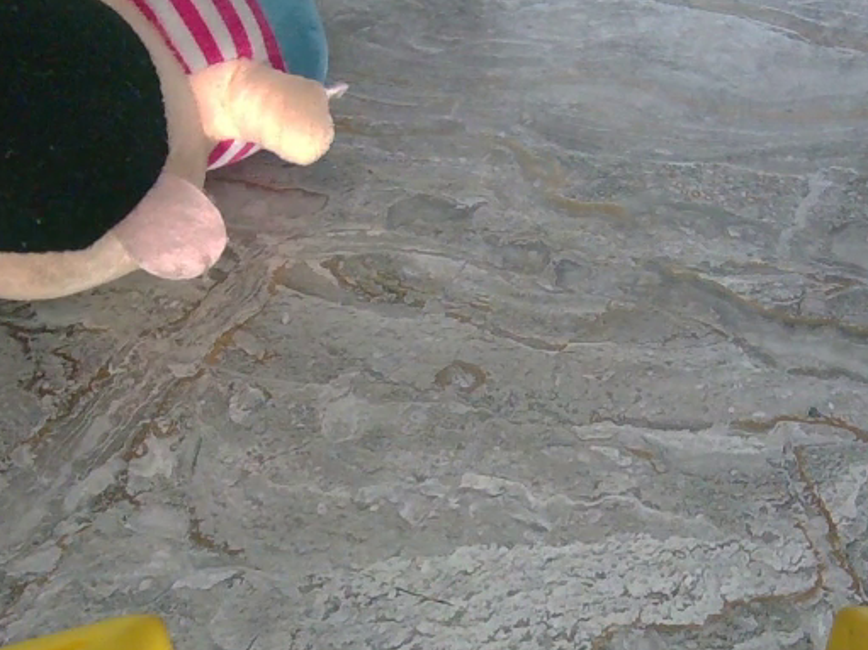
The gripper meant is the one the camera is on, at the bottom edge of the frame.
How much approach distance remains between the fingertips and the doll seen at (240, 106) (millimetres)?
Approximately 164 millimetres

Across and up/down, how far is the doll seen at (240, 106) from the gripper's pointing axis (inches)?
Left by 3.3 inches and up by 2.6 inches

